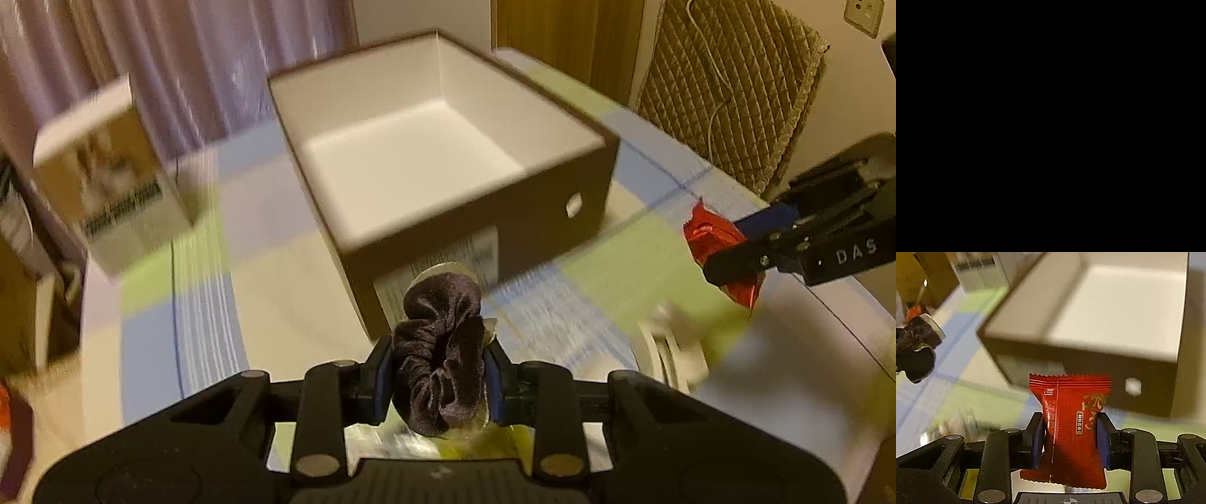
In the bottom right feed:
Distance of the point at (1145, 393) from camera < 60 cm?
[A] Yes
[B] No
A
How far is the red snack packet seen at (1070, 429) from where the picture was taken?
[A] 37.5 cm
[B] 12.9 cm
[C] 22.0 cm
B
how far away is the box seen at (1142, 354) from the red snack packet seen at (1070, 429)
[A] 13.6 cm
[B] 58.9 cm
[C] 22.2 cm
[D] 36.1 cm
A
